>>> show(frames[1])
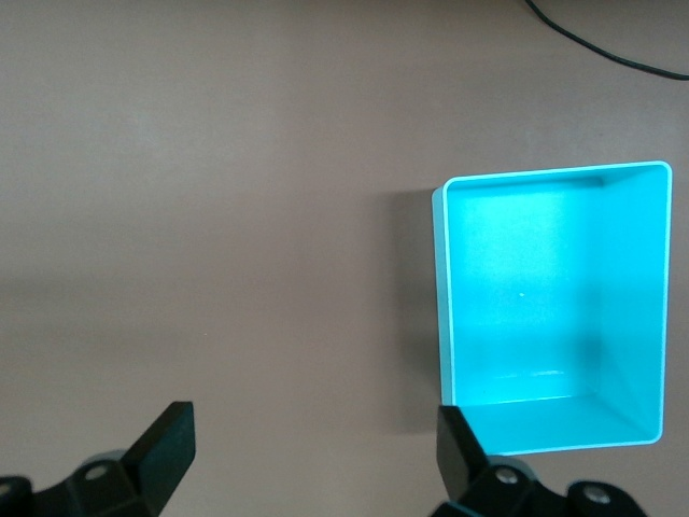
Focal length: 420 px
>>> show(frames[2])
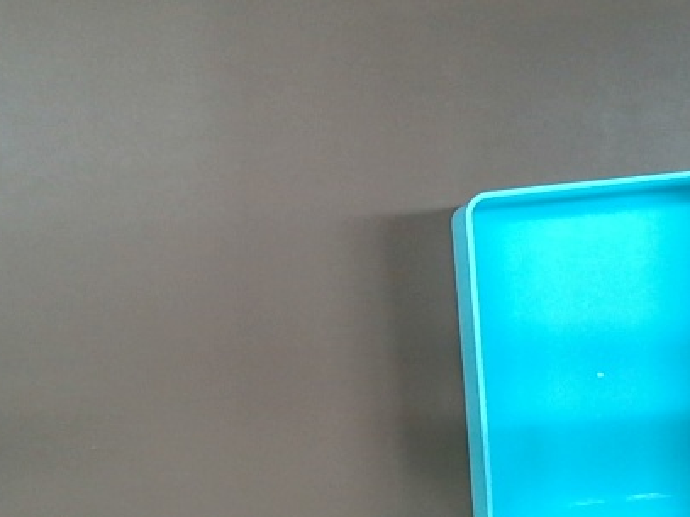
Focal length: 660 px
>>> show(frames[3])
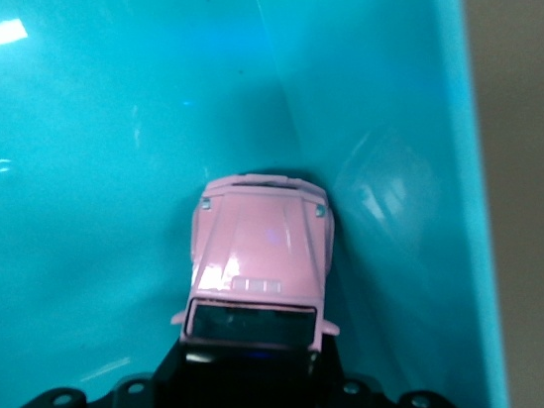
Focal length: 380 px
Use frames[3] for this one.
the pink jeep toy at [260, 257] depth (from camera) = 131 millimetres
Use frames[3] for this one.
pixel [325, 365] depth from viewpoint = 128 millimetres
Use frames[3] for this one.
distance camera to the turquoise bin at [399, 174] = 97 millimetres
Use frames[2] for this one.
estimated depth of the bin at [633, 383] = 543 millimetres
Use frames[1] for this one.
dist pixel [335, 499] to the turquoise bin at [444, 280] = 362 millimetres
